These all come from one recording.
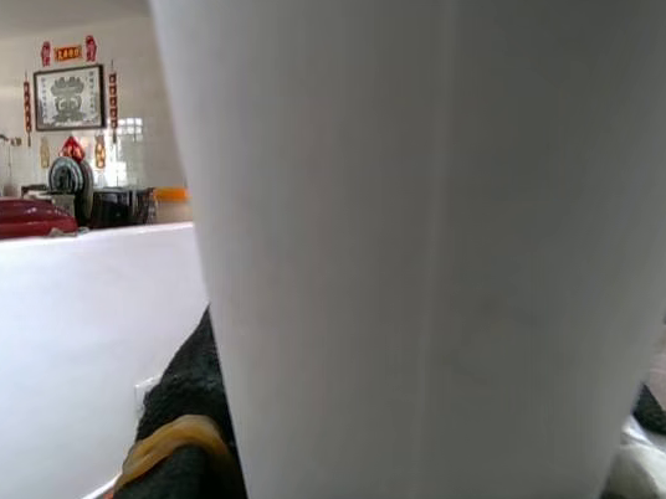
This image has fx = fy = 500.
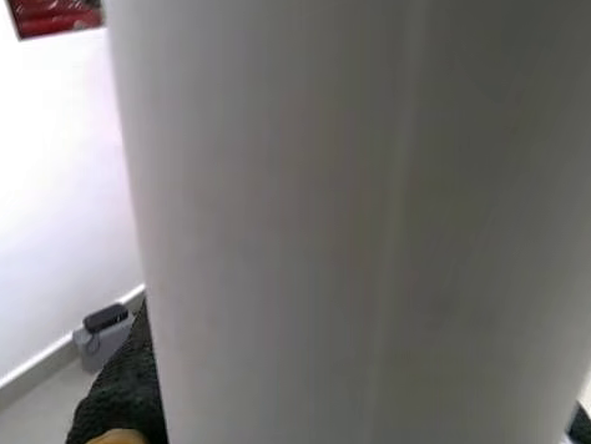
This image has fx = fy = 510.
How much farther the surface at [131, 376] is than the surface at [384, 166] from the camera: 0.023 m.
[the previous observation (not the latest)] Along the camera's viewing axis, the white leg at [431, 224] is 0.050 m out.
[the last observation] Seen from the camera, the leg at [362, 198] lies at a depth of 0.051 m.
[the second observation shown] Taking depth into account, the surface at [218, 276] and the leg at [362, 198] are 0.018 m apart.
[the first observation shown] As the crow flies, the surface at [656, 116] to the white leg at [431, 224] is 0.024 m.
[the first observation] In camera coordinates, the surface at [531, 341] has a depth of 0.054 m.
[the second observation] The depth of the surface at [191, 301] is 0.059 m.
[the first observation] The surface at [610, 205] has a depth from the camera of 0.050 m.
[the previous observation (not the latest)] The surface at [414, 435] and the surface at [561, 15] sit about 0.047 m from each other.
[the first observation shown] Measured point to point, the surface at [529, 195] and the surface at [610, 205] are 0.008 m apart.
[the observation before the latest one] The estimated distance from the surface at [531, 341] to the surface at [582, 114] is 0.024 m.
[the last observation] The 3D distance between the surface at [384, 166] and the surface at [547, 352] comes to 0.029 m.
